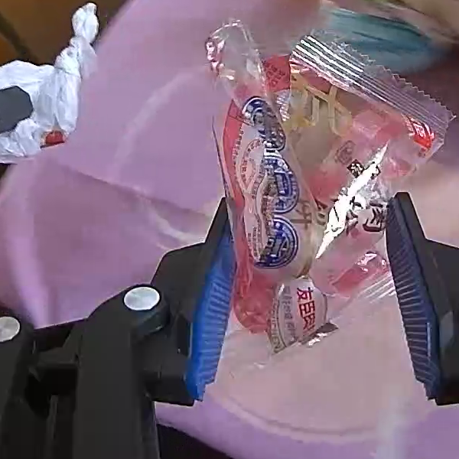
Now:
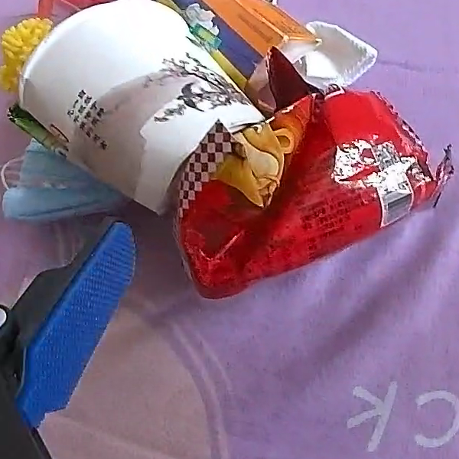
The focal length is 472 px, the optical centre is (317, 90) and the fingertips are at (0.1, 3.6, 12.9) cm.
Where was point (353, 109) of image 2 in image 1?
out of view
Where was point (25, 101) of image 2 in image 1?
out of view
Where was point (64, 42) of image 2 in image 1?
out of view
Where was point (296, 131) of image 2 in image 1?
out of view
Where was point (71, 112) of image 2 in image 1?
out of view
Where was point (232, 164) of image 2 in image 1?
out of view
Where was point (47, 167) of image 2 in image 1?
[355, 27]
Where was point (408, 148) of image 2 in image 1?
out of view
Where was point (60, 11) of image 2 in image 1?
out of view
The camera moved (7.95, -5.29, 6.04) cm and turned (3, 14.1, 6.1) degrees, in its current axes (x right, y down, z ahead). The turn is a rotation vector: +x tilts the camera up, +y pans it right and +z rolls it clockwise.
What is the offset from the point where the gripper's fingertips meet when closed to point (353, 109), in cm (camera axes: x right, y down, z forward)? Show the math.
In image 1: out of view, so can't triangulate
Depth ≈ 17.8 cm
Right of the camera = (x − centre x) × depth ÷ focal length = (353 − 317) × 17.8 ÷ 472 = 1.4 cm
Down from the camera = (y − centre y) × depth ÷ focal length = (109 − 90) × 17.8 ÷ 472 = 0.7 cm
From the fingertips = (right, down, depth) − fingertips = (1.4, 0.7, 17.8) − (0.1, 3.6, 12.9) = (1.3, -2.9, 4.9) cm
Is that point where the fingertips would close? no
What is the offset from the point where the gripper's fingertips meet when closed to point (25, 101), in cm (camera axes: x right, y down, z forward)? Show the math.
In image 1: out of view, so can't triangulate
Depth ≈ 16.5 cm
Right of the camera ≈ -11.8 cm
Down from the camera ≈ 0.4 cm
From the fingertips = (right, down, depth) − fingertips = (-11.8, 0.4, 16.5) − (0.1, 3.6, 12.9) = (-11.9, -3.2, 3.6) cm
Is that point where the fingertips would close? no
